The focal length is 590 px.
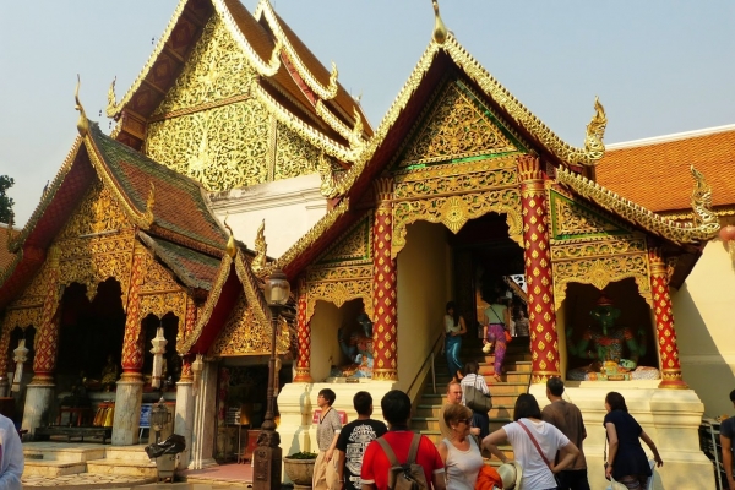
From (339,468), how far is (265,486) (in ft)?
11.8

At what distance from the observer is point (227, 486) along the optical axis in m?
6.73

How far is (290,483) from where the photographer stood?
6430mm

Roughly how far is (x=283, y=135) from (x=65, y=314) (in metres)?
5.12

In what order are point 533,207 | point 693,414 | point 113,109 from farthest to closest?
point 113,109 → point 533,207 → point 693,414

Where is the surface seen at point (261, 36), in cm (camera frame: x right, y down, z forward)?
(-247, -486, 1368)

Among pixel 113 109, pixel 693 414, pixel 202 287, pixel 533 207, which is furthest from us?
pixel 113 109

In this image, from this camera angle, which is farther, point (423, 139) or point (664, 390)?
point (423, 139)

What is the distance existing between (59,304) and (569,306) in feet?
26.4

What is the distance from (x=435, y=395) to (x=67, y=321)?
284 inches

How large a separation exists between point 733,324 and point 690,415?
10.9 ft

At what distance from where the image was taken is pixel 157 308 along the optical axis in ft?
28.6

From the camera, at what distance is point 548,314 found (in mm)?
6000

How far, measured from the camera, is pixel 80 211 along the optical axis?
9984mm

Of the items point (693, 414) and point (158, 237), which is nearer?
point (693, 414)

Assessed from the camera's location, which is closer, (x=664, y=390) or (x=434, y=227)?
(x=664, y=390)

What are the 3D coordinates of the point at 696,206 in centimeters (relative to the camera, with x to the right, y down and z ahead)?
(310, -36, 554)

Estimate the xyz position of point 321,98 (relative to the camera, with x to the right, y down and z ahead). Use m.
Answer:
(-0.89, -2.83, 11.37)

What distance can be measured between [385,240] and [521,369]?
2.49 meters

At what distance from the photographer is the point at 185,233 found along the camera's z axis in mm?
9570

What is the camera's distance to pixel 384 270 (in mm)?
6770

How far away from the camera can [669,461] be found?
5.23m

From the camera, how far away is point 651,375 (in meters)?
5.92
